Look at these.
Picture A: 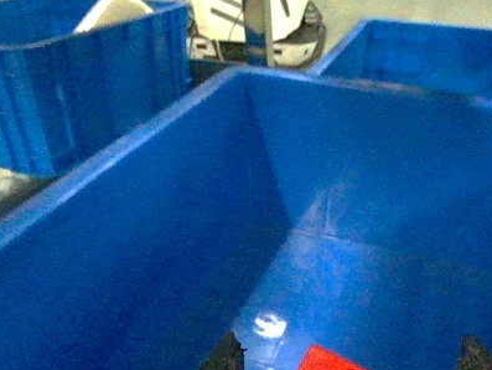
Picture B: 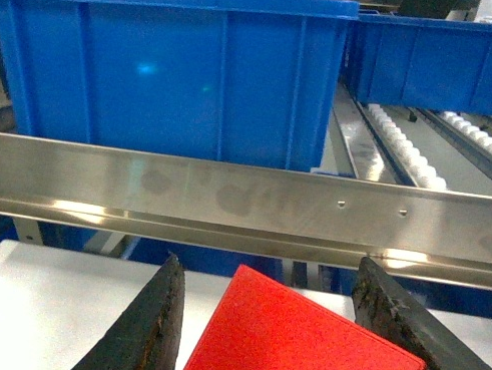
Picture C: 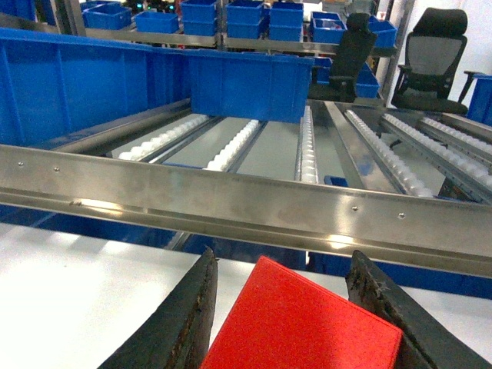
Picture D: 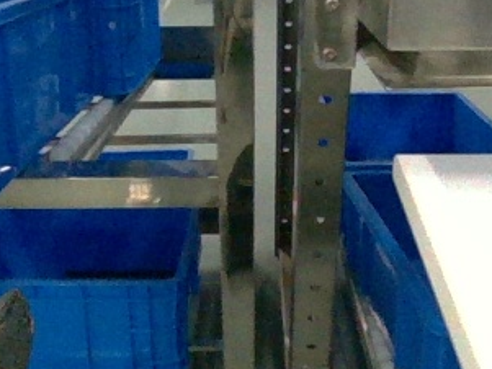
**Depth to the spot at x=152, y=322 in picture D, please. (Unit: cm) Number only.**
94.7

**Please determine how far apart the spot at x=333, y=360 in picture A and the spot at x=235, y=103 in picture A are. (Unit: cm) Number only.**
41.5

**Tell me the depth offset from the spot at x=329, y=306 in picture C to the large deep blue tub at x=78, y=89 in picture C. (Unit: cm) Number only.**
49.2

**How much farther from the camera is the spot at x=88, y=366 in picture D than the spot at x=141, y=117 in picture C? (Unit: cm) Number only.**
26.3

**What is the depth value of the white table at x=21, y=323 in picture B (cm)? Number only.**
43.0

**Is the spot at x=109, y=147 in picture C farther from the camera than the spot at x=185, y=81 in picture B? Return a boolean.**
true

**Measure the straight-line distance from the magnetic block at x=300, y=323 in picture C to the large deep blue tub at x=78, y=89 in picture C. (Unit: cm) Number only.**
63.3

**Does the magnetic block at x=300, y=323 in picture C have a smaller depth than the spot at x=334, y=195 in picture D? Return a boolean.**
true

